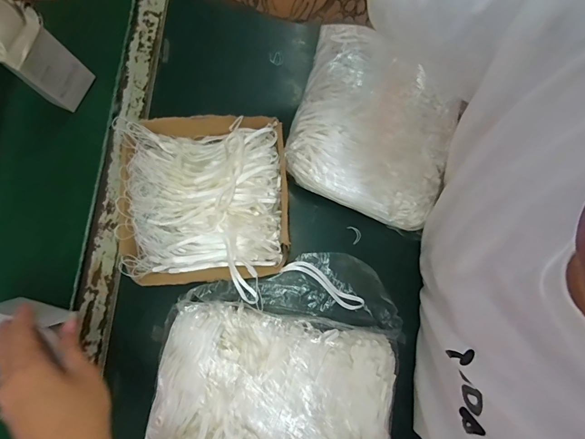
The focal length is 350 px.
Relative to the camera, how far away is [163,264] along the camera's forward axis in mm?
418

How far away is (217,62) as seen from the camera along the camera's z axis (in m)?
0.551

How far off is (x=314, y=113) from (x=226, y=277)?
0.223m

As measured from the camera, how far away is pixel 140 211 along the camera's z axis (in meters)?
0.418

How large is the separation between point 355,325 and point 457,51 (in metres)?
0.308

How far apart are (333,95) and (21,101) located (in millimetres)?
487

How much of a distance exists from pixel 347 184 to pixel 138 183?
255mm

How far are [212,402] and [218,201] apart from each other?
0.222 m

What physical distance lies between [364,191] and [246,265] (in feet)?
0.548

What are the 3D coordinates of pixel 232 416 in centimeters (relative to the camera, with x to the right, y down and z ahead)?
(-6.2, 20.3, 35.9)

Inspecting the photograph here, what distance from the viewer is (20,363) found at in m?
0.290

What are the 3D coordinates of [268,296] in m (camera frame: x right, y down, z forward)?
(-0.030, 0.096, 0.435)

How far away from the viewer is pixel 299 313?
42.9 centimetres

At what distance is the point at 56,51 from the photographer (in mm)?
437

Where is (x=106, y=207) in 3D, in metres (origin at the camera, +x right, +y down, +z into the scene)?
(-0.244, -0.016, 0.458)

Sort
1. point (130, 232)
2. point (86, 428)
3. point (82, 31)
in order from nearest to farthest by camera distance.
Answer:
point (86, 428) < point (130, 232) < point (82, 31)

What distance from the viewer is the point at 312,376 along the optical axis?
382mm

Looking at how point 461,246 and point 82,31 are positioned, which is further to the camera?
point 82,31

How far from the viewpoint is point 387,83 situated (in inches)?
17.78

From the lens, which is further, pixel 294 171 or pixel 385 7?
pixel 294 171

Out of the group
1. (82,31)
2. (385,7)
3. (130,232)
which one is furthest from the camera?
(82,31)

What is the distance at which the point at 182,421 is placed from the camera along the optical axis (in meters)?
0.360

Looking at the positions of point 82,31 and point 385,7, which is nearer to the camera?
point 385,7
